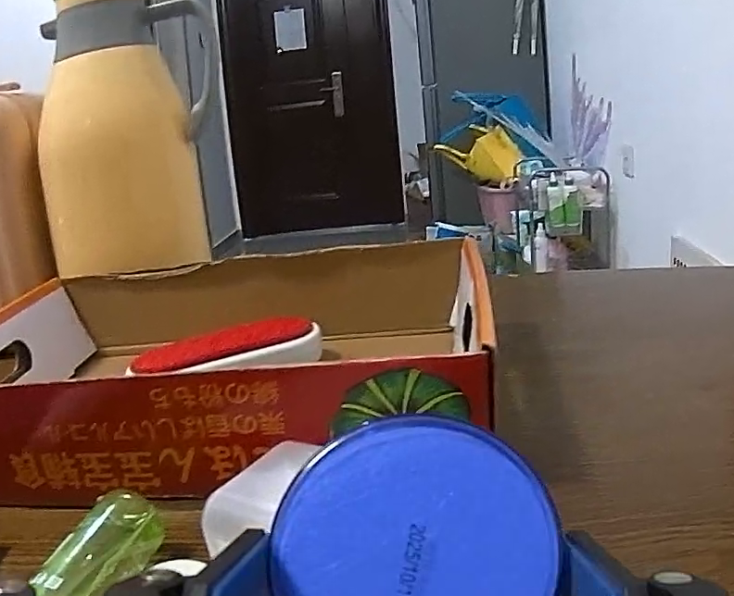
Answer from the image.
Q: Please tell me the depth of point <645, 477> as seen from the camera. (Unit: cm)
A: The camera is separated from point <645, 477> by 29.3cm.
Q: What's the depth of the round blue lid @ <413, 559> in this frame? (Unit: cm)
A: The round blue lid @ <413, 559> lies at roughly 12.8cm from the camera.
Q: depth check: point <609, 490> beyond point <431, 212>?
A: no
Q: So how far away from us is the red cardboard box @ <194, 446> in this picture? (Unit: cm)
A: The red cardboard box @ <194, 446> is at a depth of 29.4cm.
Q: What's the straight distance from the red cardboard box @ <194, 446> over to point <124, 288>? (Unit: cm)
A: The vector from the red cardboard box @ <194, 446> to point <124, 288> has a length of 26.2cm.
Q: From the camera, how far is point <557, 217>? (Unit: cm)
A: The photo places point <557, 217> at a depth of 191.8cm.
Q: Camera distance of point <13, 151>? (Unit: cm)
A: Point <13, 151> is at a depth of 52.8cm.
